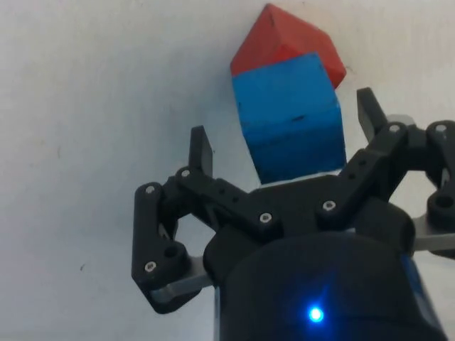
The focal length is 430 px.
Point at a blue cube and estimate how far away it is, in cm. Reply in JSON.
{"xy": [289, 111], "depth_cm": 21.3}
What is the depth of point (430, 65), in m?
0.317
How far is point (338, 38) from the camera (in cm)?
29.4
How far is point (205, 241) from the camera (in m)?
0.453
